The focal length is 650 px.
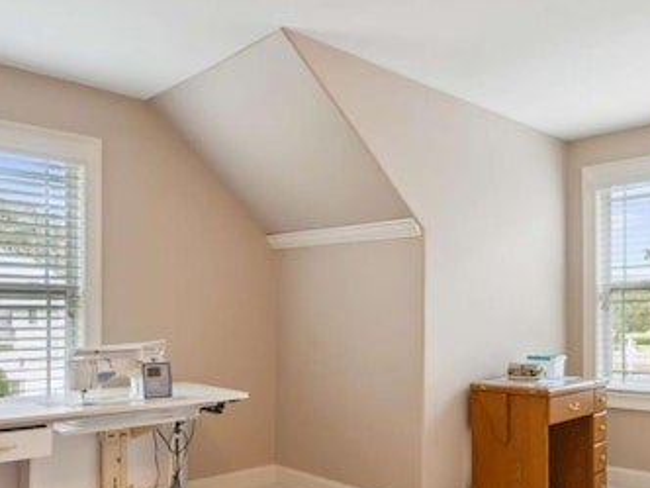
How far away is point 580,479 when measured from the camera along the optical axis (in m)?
3.67

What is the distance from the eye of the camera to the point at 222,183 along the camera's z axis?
4.09m

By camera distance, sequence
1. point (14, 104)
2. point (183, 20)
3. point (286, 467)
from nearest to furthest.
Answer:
1. point (183, 20)
2. point (14, 104)
3. point (286, 467)

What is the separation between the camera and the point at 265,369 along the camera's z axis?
4.23m

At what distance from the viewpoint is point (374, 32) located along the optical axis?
2925mm

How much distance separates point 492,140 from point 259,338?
1921 mm

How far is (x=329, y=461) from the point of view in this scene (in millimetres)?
3833

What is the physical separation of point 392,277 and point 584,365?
174 cm

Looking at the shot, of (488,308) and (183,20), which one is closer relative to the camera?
(183,20)

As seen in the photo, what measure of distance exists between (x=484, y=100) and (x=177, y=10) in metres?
1.90

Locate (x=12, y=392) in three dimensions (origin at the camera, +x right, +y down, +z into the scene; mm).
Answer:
(-1562, 748, 3219)

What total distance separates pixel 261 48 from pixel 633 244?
9.05 feet

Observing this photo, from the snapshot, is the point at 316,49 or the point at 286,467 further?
the point at 286,467

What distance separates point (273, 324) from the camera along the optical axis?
429 centimetres

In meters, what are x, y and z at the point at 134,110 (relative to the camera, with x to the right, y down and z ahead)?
(-1.08, -0.75, 3.76)

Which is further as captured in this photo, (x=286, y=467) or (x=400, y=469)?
(x=286, y=467)

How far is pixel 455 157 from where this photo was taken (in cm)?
374

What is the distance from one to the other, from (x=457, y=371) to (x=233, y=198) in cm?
174

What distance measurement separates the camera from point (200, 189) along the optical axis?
400 cm

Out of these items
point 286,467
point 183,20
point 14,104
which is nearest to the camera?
point 183,20

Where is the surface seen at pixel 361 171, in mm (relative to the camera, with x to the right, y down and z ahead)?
(187, -367, 3387)

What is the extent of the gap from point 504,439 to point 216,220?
2120mm

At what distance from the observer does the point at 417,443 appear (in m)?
3.36
